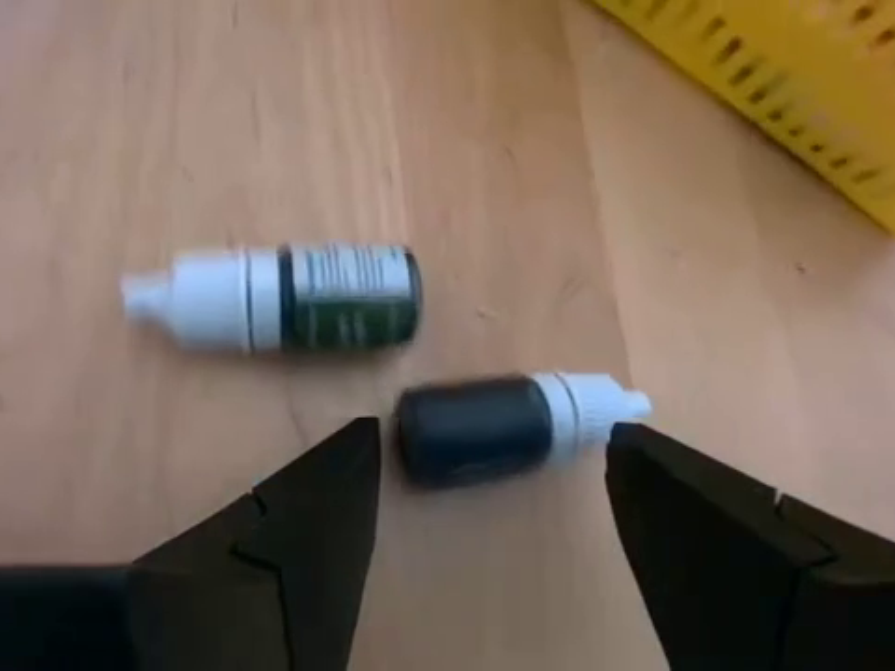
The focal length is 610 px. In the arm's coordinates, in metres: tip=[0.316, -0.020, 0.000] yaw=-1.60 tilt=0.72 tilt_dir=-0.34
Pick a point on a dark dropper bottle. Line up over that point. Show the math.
Dark dropper bottle: at (515, 427)
Where the gripper would land: (491, 441)
Gap right in the image ≈ 0.000 m
Gap up in the image ≈ 0.001 m
Image right, in the arm's axes = (cos(yaw), sin(yaw)) = (cos(-1.60), sin(-1.60)) = (-0.029, -1.000)
Image up, in the arm's axes = (-sin(yaw), cos(yaw)) = (1.000, -0.029)
Move = gap right * image right + gap up * image up = 0.000 * (-0.029, -1.000) + 0.001 * (1.000, -0.029) = (0.001, 0.000) m
New position = tip + move = (0.316, -0.020) + (0.001, 0.000) = (0.317, -0.020) m
Distance to move = sqrt(0.001^2 + 0.000^2) = 0.001 m
Lined up to begin with (within 0.02 m)? 0.001 < 0.02, so yes
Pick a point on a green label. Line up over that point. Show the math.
Green label: at (353, 325)
Where the gripper would land: (491, 441)
Gap right in the image ≈ -0.027 m
Gap up in the image ≈ 0.016 m
Image right, in the arm's axes = (cos(yaw), sin(yaw)) = (cos(-1.60), sin(-1.60)) = (-0.029, -1.000)
Image up, in the arm's axes = (-sin(yaw), cos(yaw)) = (1.000, -0.029)
Move = gap right * image right + gap up * image up = -0.027 * (-0.029, -1.000) + 0.016 * (1.000, -0.029) = (0.017, 0.027) m
New position = tip + move = (0.316, -0.020) + (0.017, 0.027) = (0.333, 0.007) m
Distance to move = sqrt(0.017^2 + 0.027^2) = 0.032 m
Lined up to begin with (within 0.02 m)? 0.032 >= 0.02, so no
